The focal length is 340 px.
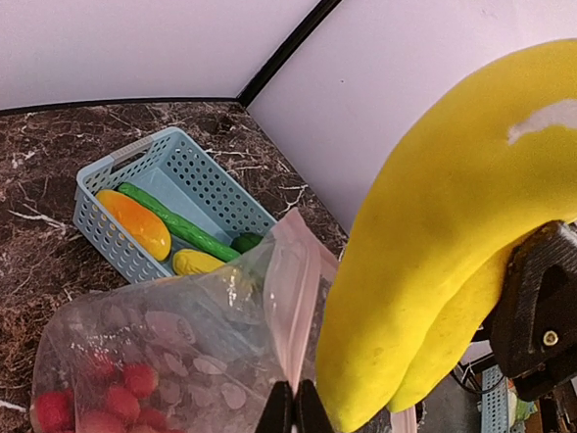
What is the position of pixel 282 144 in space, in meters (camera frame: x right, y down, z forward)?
(-0.016, -0.200, 0.923)

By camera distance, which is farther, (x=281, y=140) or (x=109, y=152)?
(x=281, y=140)

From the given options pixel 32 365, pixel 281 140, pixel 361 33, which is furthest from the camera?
pixel 281 140

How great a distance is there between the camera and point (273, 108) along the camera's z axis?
2.990 ft

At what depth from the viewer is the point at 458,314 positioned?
9.8 cm

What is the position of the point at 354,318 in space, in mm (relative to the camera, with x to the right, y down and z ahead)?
(19, 29, 92)

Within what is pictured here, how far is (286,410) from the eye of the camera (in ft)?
0.245

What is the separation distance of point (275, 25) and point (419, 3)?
0.356 metres

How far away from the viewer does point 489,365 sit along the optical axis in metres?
0.775

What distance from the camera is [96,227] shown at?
344 mm

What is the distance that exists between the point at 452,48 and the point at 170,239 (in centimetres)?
71.4

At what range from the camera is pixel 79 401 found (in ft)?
0.712

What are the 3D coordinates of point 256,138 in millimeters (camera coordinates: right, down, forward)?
(-79, -191, 807)

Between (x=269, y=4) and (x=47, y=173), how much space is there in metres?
0.563

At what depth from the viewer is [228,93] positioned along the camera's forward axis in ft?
2.847

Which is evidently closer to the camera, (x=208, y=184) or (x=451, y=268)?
(x=451, y=268)

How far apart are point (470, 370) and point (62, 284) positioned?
0.992 metres

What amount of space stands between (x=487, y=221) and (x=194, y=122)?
0.687m

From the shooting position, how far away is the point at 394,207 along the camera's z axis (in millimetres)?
74

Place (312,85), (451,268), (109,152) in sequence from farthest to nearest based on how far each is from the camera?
(312,85), (109,152), (451,268)

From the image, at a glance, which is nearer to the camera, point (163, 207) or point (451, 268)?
point (451, 268)

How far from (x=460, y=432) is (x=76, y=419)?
81.7 cm

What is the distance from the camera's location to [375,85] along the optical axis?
2.496 ft
